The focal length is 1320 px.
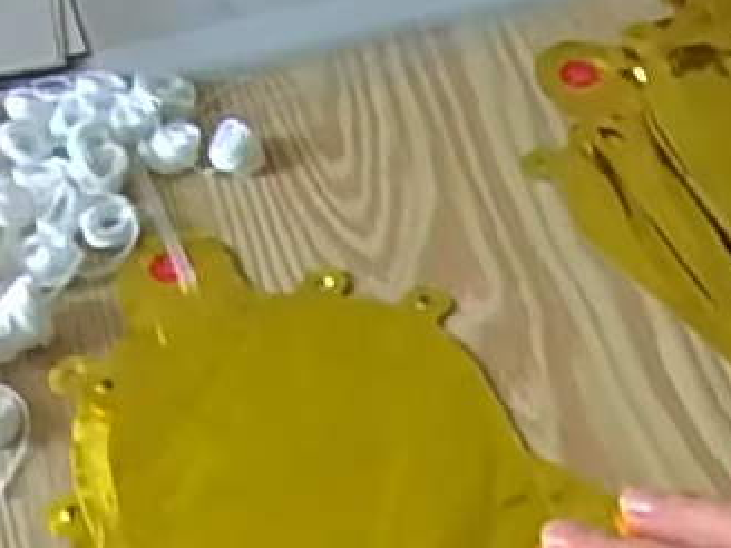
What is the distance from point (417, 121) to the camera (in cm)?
52.2

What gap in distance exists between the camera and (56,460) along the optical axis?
1.351ft

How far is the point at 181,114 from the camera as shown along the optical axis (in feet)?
1.685

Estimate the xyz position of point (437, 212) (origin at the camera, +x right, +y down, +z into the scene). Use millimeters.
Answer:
(26, -22, 484)

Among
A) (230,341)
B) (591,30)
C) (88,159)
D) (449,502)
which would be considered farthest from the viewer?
(591,30)

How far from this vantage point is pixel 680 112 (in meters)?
0.515

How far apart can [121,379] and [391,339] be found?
3.55 inches

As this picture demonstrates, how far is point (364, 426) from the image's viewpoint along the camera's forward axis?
0.416m

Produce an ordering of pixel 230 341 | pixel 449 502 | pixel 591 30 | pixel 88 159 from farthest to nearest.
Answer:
pixel 591 30 → pixel 88 159 → pixel 230 341 → pixel 449 502

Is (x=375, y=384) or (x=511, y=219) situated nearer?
(x=375, y=384)

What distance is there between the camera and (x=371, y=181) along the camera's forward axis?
0.498 m

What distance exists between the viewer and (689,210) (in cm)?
47.8

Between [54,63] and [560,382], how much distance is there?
0.258 m

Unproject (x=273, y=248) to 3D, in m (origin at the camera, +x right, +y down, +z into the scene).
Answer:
(-0.033, -0.009, 0.473)

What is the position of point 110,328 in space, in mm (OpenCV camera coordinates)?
(-87, 19, 449)

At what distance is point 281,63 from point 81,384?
0.180 m

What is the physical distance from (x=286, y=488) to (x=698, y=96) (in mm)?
234

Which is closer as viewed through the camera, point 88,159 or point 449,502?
point 449,502

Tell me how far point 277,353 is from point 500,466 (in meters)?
0.084

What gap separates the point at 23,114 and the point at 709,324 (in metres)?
0.272

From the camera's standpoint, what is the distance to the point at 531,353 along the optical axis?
1.434 ft

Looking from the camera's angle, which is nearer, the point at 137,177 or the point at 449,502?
the point at 449,502

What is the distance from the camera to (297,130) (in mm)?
521
